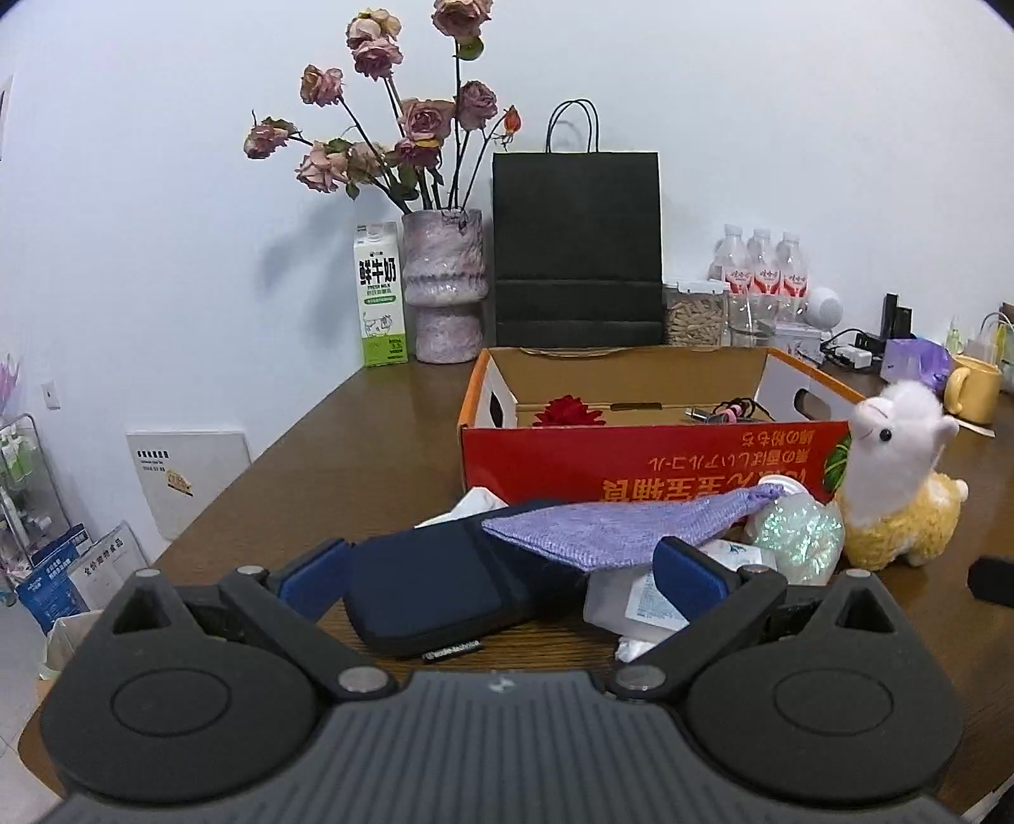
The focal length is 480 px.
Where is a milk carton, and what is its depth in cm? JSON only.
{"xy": [379, 298], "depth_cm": 73.1}
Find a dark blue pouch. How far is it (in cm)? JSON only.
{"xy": [438, 587], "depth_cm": 22.0}
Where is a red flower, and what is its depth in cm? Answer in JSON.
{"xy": [569, 411], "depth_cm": 43.4}
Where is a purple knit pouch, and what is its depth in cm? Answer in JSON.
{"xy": [609, 530], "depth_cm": 20.9}
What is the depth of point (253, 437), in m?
0.96
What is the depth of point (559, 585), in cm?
22.5
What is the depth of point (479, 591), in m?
0.22
